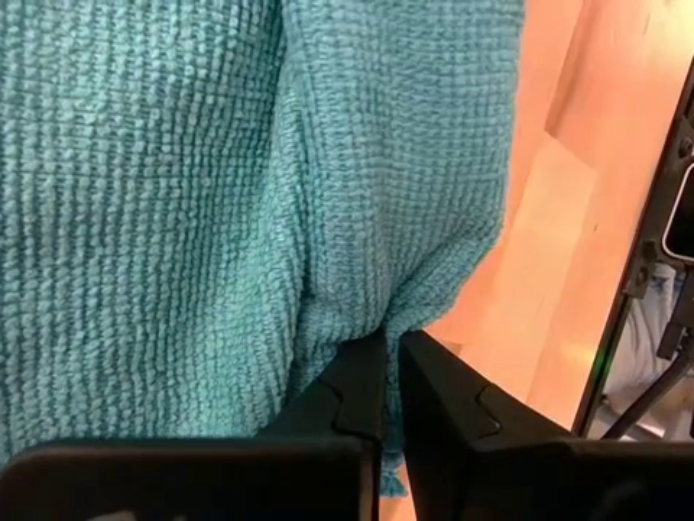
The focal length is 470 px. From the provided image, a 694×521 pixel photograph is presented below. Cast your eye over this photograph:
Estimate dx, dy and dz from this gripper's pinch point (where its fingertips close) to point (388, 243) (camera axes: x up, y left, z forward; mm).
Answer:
(24, 3, -11)

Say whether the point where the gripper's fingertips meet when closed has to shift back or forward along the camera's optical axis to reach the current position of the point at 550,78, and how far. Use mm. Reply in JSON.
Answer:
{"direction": "forward", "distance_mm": 33}

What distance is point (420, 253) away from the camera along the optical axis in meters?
0.104

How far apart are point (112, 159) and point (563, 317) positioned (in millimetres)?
165

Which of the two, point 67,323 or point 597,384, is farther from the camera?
point 597,384

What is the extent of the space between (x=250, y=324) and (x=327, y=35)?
0.056 meters

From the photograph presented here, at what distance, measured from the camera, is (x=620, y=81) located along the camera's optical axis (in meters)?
0.168

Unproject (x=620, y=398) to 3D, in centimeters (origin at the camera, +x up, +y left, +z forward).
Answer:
(-6.6, -13.0, 21.8)

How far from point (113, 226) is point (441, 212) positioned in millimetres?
65

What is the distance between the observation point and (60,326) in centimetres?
7.8

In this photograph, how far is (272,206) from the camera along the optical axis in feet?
0.300

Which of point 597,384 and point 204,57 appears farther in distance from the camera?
point 597,384

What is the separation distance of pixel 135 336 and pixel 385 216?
0.174ft

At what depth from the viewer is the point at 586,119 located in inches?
6.28

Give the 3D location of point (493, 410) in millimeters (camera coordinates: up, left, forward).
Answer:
(-21, -21, 65)

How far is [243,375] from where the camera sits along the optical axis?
0.092 meters

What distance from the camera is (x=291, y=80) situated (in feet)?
0.292

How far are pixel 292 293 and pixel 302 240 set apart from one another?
0.010m

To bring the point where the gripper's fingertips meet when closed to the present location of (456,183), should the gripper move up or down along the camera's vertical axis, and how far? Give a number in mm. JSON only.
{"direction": "up", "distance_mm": 37}

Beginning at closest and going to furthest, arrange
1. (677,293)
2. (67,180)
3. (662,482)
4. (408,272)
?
(662,482), (67,180), (408,272), (677,293)

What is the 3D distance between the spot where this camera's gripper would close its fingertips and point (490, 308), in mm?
52

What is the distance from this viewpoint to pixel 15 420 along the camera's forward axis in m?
0.077

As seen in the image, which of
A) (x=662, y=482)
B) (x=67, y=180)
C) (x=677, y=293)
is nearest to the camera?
(x=662, y=482)

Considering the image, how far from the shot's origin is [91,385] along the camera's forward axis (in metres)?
0.082

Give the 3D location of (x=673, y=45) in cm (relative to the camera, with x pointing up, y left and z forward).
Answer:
(8.7, -13.3, 18.8)

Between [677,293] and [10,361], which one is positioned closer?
[10,361]

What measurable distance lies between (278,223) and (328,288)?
0.016 metres
